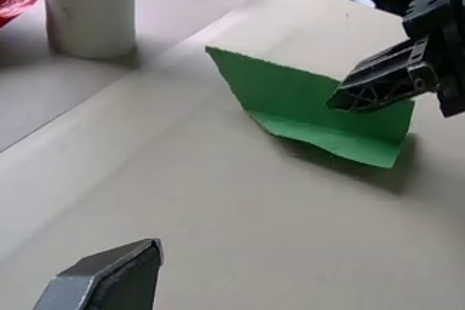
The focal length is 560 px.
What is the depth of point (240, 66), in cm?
36.1
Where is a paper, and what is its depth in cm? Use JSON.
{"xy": [285, 99], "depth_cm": 36.9}
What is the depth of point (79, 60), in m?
0.415
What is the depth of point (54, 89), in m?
0.375
